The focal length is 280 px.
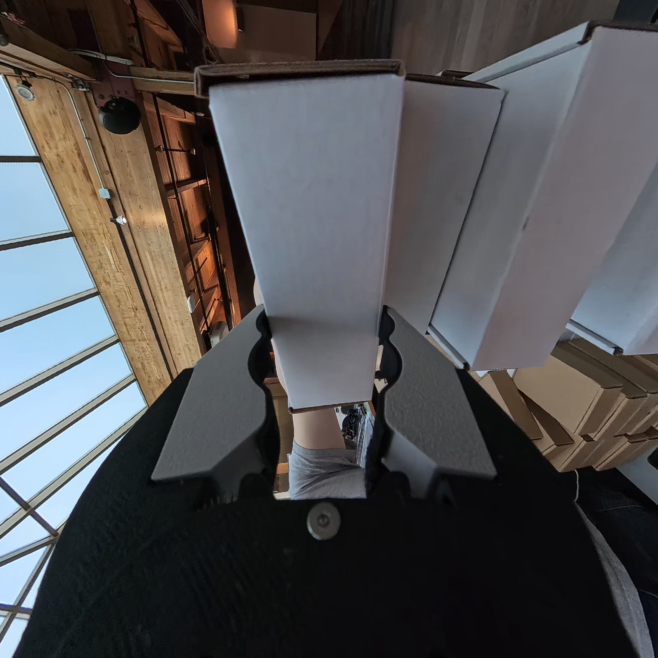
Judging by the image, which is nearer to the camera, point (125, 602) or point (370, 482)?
point (125, 602)

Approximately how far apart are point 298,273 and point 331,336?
3.7 centimetres

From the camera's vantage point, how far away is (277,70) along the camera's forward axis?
6.9cm

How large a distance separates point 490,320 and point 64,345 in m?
5.36

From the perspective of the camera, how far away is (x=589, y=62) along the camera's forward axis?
0.10m

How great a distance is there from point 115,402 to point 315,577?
20.273 feet

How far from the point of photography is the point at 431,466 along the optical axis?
0.206ft

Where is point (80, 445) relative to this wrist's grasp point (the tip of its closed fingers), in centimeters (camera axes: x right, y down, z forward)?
(-390.6, 183.9, 419.2)

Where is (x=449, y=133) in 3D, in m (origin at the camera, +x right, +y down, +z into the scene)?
(0.059, -0.097, 0.137)

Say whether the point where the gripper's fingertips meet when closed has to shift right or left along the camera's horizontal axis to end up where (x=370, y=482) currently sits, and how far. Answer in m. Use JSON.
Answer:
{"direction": "right", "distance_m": 0.049}

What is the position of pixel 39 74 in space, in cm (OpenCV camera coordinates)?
(-261.9, -230.0, 249.5)

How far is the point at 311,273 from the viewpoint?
106mm

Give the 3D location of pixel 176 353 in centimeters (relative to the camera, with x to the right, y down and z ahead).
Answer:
(-261.7, 41.5, 474.2)

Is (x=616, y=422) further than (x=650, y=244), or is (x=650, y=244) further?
(x=616, y=422)

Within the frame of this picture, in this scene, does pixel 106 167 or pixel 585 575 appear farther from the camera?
pixel 106 167

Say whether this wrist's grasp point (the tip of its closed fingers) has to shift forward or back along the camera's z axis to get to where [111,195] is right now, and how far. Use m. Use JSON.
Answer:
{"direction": "forward", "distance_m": 3.263}

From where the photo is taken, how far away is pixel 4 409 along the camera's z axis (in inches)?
132.32

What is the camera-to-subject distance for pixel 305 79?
0.229 ft

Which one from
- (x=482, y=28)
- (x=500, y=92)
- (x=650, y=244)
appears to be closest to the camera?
(x=500, y=92)

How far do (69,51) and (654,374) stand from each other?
460.2 centimetres

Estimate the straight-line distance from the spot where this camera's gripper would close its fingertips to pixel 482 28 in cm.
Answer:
281.9

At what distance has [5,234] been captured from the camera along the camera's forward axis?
10.268 feet

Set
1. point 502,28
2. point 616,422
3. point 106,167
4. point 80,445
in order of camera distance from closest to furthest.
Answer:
point 616,422 → point 502,28 → point 106,167 → point 80,445

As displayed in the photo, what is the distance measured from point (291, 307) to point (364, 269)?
3.4 cm

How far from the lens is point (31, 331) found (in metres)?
3.49

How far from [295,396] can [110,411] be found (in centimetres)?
609.1

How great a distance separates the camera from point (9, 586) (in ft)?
12.33
